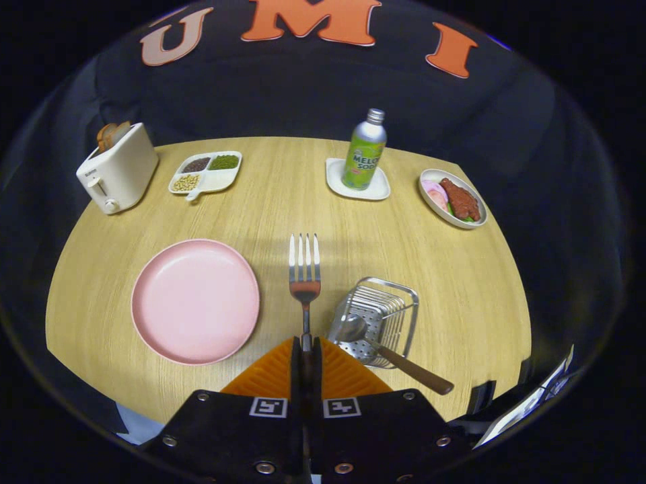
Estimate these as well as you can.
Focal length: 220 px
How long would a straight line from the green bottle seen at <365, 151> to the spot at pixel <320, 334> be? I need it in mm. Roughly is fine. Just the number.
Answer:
338
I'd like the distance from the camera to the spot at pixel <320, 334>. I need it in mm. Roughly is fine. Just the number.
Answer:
266
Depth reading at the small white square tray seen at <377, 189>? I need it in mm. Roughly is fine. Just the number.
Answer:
449
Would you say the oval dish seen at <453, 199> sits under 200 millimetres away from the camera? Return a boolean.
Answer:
False
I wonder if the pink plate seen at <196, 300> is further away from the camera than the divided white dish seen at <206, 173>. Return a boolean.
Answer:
False
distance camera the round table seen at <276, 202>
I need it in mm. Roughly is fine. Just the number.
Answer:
401
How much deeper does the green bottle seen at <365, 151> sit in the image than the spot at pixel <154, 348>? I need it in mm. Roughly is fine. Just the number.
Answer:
157
